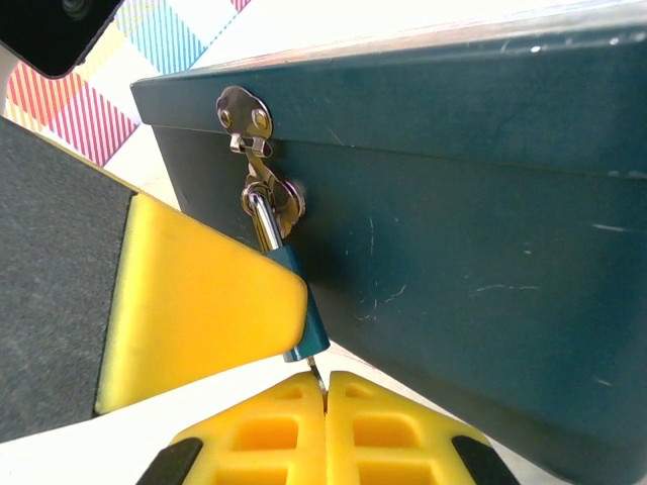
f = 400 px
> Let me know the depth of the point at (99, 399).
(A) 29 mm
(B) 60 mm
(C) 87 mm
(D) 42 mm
B
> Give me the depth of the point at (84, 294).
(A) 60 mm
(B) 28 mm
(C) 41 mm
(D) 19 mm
A
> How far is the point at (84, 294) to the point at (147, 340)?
12 mm
